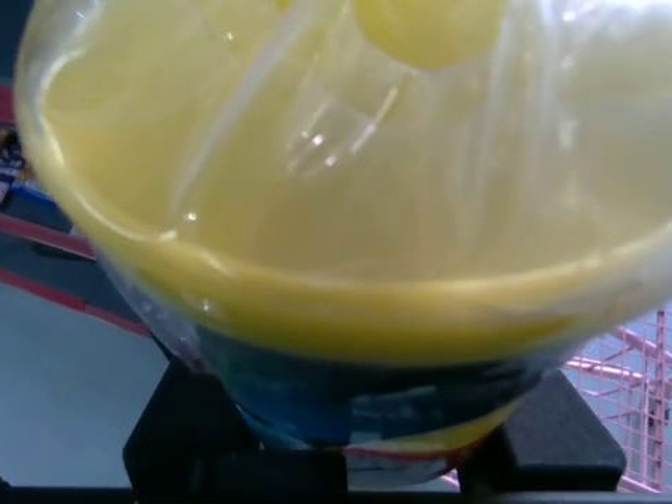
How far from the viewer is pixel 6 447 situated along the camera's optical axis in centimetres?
123.5

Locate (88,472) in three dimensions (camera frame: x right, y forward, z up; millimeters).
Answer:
(-655, 1176, -584)

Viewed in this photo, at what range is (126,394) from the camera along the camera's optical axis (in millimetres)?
1255

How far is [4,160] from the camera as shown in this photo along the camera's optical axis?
1012 millimetres

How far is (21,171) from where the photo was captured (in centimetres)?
96.0

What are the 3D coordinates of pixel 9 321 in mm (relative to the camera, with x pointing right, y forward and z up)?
(-1047, 1406, -222)

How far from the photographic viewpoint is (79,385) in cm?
128.4

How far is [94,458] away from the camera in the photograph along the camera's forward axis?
1190 millimetres

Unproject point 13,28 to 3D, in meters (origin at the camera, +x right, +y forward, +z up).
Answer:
(-0.390, 0.530, 0.270)

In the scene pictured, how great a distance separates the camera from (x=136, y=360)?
4.236ft

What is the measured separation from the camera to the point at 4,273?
1.381 m

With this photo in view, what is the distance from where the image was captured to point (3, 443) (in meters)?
1.240
